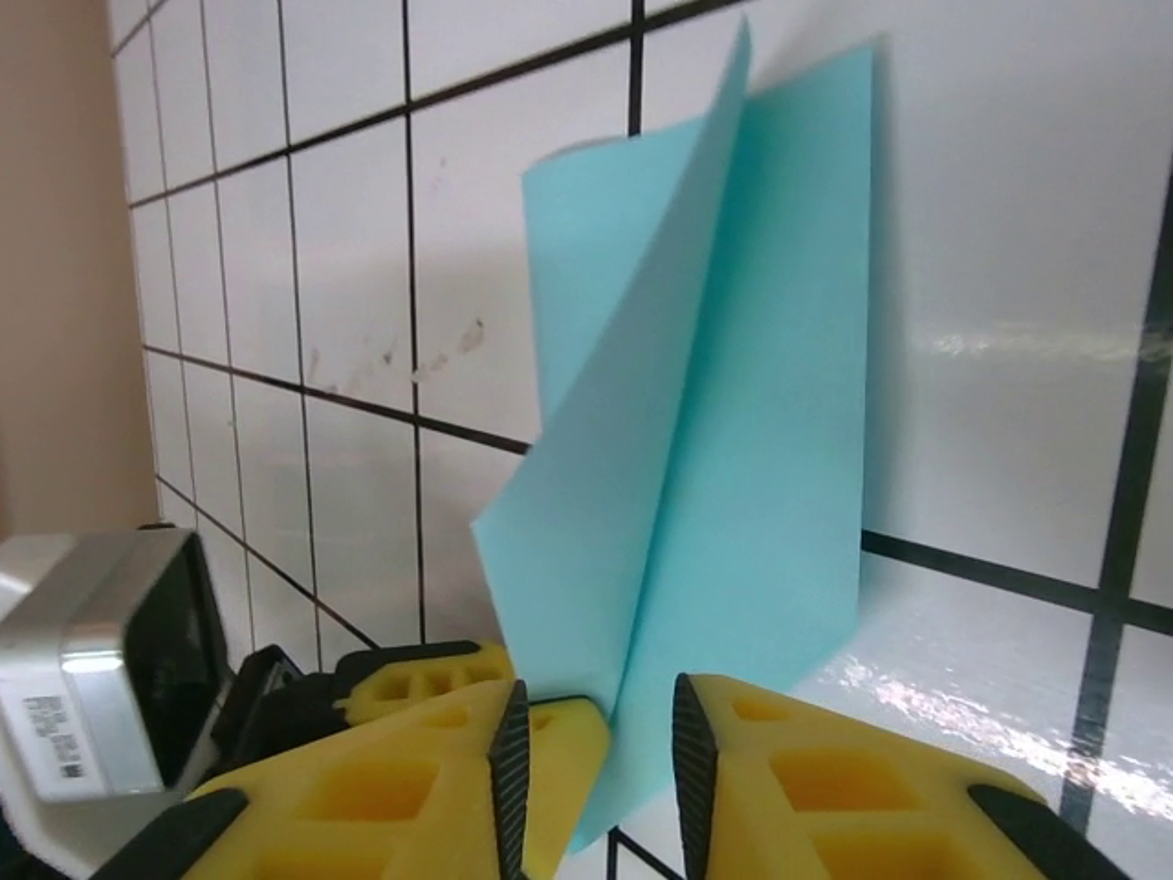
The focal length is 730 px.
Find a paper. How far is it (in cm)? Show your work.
Location: (673, 532)
Endpoints: (660, 789), (679, 128)
Size in the image = sqrt((679 - 660)^2 + (789 - 128)^2) = 661 px
Physical size ≈ 15.3 cm
Distance from the camera = focal length * physical size / size in the image = 730 * 15.3 / 661 = 16.9 cm
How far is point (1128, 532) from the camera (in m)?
0.10
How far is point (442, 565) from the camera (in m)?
0.25
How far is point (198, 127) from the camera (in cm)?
38.2
